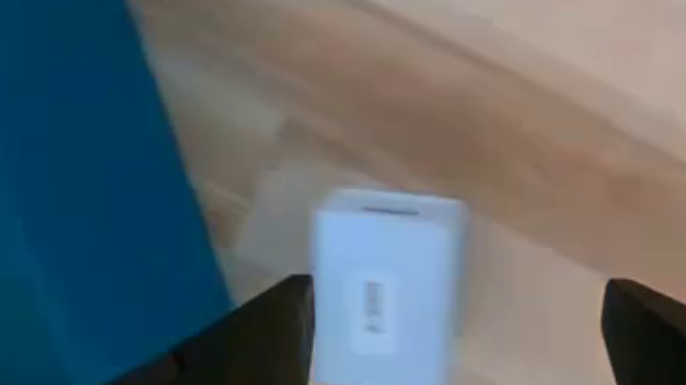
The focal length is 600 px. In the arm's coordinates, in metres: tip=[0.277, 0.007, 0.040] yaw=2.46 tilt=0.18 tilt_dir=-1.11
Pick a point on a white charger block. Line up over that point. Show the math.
White charger block: pixel (390, 235)
Going straight down, the gripper lands at: (473, 226)
Gap right in the image ≈ -0.018 m
Gap up in the image ≈ 0.002 m
Image right, in the arm's axes = (cos(yaw), sin(yaw)) = (cos(2.46), sin(2.46)) = (-0.777, 0.630)
Image up, in the arm's axes = (-sin(yaw), cos(yaw)) = (-0.630, -0.777)
Move = gap right × image right + gap up × image up = -0.018 × (-0.777, 0.630) + 0.002 × (-0.630, -0.777) = (0.013, -0.013) m
New position = tip + move = (0.277, 0.007) + (0.013, -0.013) = (0.290, -0.006) m
Distance to move = √(0.013² + (-0.013)²) = 0.018 m
Lined up to begin with (within 0.02 m)? 0.018 < 0.02, so yes
